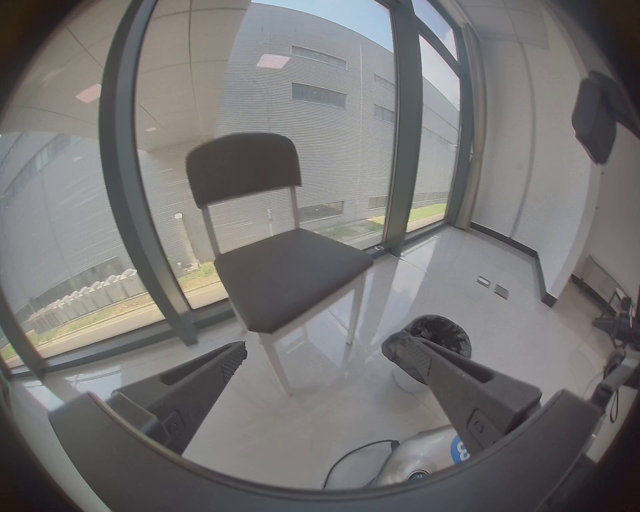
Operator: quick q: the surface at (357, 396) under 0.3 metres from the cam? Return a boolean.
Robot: False
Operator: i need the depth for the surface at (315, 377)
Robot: 0.578 metres
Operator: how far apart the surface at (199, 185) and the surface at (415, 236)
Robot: 1.774 metres
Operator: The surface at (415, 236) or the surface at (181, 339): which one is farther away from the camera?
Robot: The surface at (415, 236)
